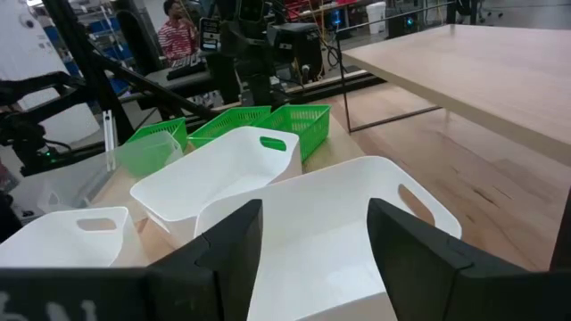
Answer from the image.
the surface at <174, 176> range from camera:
425 mm
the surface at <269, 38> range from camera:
551 mm
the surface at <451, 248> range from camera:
67 mm
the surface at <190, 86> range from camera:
845 mm
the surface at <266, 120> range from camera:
568 mm
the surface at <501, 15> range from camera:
2907 mm
